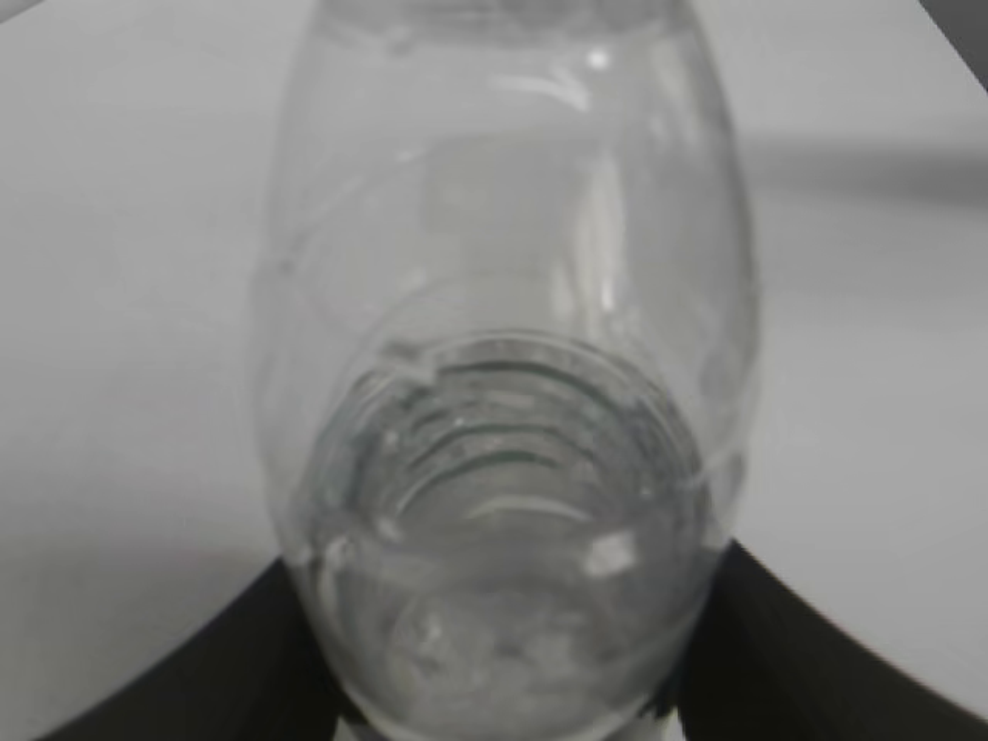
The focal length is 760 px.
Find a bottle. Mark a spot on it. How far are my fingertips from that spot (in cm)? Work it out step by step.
Where the fingertips would meet: pixel (511, 569), depth ≈ 12.0 cm
Bottle: pixel (505, 297), depth ≈ 26.7 cm
Ahead = object depth − fingertip depth = 26.7 − 12.0 = 14.7 cm
Right of the fingertips ≈ 0.1 cm
Down from the fingertips ≈ -5.2 cm
Total distance = √(ahead² + right² + down²) = √(14.7² + 0.1² + (-5.2)²) = 15.6 cm
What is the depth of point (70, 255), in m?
0.283
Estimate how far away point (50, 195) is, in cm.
31.6
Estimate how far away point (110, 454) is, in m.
0.210
